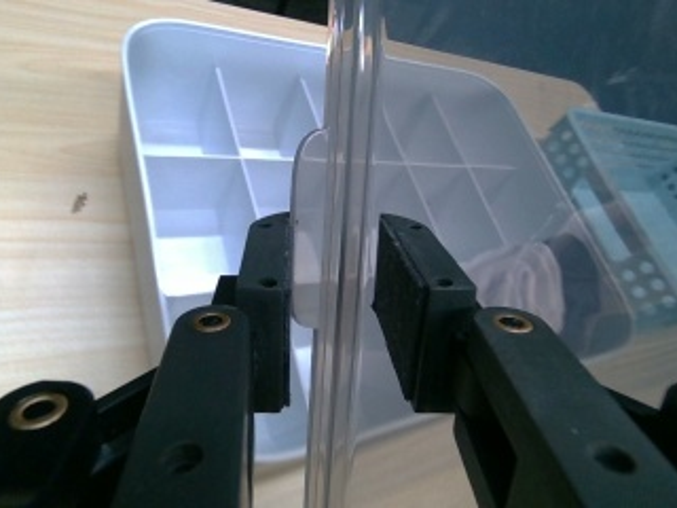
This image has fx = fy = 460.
point 26,454 depth (from camera): 5 cm.
point 183,100 depth estimate: 30 cm.
point-to-point distance point 183,34–point 316,293: 23 cm.
depth at point 280,398: 9 cm.
point 273,369 observed depth: 8 cm.
